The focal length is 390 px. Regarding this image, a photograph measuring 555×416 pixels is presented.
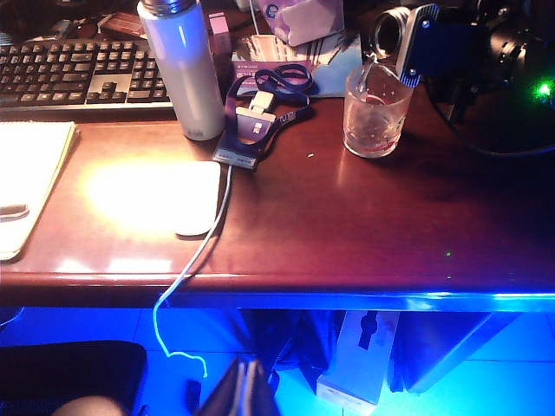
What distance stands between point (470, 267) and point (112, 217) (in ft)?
1.353

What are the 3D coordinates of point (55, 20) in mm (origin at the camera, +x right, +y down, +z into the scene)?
(-374, -308, 642)

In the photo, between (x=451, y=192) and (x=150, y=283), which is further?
(x=451, y=192)

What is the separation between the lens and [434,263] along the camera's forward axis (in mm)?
426

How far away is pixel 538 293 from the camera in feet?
1.335

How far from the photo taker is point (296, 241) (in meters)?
0.447

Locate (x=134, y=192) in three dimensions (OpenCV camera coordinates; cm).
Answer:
(-18.8, -2.0, 49.4)

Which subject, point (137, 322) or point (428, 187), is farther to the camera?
point (137, 322)

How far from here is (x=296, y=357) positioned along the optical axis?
105.4 centimetres

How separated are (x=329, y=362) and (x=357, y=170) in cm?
54.4

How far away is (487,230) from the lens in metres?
0.446

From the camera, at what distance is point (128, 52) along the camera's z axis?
0.597 metres

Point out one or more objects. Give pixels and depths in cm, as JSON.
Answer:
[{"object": "cup", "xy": [375, 107], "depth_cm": 44.2}]

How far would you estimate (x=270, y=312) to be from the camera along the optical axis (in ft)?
3.203

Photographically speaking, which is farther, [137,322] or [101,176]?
[137,322]

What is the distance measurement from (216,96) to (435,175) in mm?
294

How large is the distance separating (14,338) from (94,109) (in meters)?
1.085

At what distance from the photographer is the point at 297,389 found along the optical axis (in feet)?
3.777
